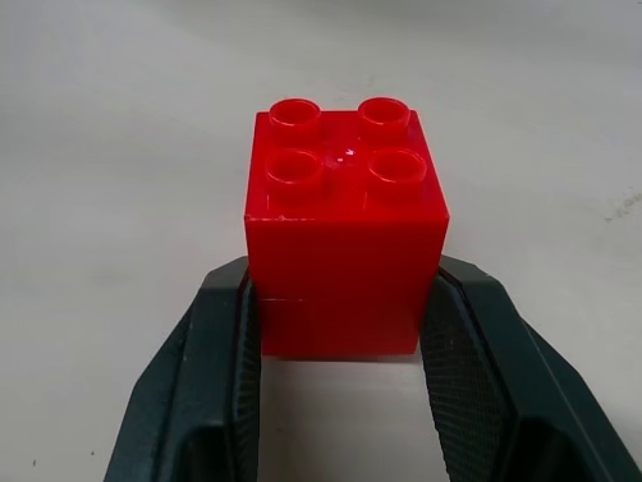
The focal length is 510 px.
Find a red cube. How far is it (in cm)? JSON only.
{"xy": [348, 216], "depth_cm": 7.3}
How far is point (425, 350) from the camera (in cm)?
8.7
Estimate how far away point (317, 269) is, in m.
0.08
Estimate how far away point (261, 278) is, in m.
0.08
